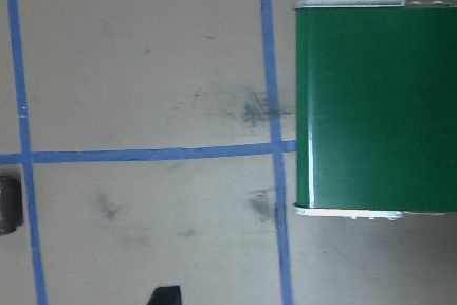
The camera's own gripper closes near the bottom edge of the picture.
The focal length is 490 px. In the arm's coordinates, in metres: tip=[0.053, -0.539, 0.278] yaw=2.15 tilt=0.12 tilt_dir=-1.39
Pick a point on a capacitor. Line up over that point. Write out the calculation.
Capacitor: pixel (1, 208)
Where the gripper would land: (338, 179)
Error right in the image ≈ -0.311 m
Error up in the image ≈ -0.038 m
Image right, in the arm's axes = (cos(yaw), sin(yaw)) = (cos(2.15), sin(2.15)) = (-0.547, 0.837)
Image up, in the arm's axes = (-sin(yaw), cos(yaw)) = (-0.837, -0.547)
Move = error right × image right + error up × image up = -0.311 × (-0.547, 0.837) + (-0.038) × (-0.837, -0.547) = (0.202, -0.240) m
New position = tip + move = (0.053, -0.539) + (0.202, -0.240) = (0.255, -0.779) m
Distance to move = √(0.202² + (-0.240)²) = 0.314 m
Lined up already (within 0.02 m)? 0.314 ≥ 0.02, so no
